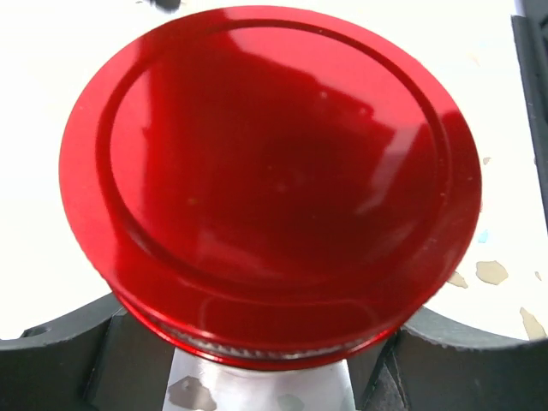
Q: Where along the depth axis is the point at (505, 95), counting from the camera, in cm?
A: Looks like 24.2cm.
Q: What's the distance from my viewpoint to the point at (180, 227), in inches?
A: Somewhere near 1.8in.
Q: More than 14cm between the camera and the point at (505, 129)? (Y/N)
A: Y
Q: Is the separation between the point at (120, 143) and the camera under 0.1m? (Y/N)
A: Y
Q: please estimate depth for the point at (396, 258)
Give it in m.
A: About 0.047m from the camera.
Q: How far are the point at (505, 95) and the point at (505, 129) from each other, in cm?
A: Somewhere around 3.5cm.
